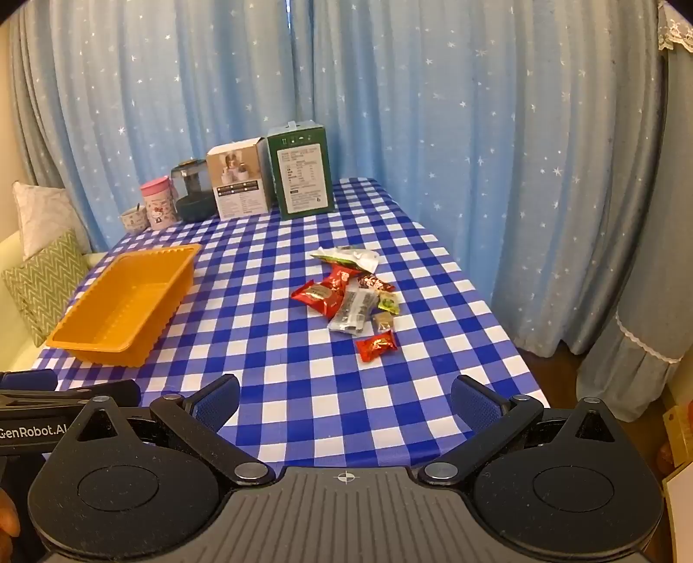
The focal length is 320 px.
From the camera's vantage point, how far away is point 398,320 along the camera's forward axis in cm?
43.5

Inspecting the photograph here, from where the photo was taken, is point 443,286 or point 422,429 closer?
point 422,429

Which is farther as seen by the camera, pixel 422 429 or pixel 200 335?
pixel 200 335

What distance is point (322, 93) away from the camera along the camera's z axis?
2.760ft

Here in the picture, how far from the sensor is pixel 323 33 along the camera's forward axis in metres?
0.709

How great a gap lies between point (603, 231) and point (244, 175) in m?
1.214

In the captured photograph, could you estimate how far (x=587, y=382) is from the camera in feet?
3.458

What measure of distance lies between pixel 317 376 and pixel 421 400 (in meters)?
0.123

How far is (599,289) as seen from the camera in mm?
1016

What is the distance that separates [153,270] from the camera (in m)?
0.561

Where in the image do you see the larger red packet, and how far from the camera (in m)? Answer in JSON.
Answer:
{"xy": [318, 297], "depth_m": 0.448}

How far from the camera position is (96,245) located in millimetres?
1291

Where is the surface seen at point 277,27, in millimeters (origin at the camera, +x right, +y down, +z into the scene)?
(-194, -784, 670)

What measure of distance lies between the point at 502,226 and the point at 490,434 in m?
1.187

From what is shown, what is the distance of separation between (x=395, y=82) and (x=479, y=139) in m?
0.322

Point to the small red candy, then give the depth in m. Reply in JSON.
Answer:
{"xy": [377, 344], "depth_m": 0.381}

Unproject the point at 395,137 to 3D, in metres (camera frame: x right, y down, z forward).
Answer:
(0.157, -0.506, 0.918)

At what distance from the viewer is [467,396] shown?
0.360 ft

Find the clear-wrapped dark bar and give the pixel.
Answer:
(353,312)

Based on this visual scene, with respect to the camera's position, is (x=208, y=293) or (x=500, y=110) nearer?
(x=208, y=293)
